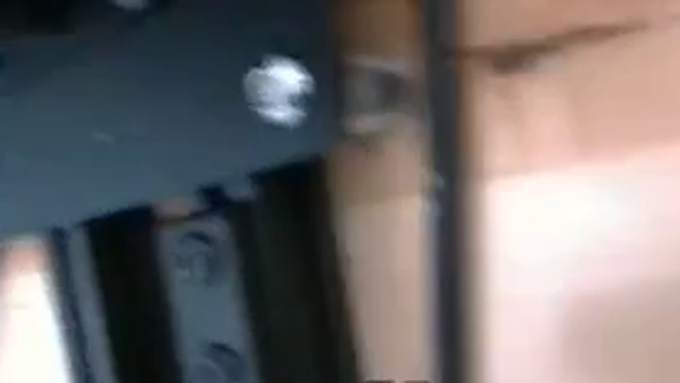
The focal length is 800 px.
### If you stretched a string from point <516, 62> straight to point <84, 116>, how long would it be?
~0.077 m

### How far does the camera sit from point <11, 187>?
~0.166 m

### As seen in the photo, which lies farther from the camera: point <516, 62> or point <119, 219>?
Point <119, 219>

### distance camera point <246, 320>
~0.134 m

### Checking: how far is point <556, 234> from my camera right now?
~0.117 m

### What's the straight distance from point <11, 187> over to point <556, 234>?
~0.112 m

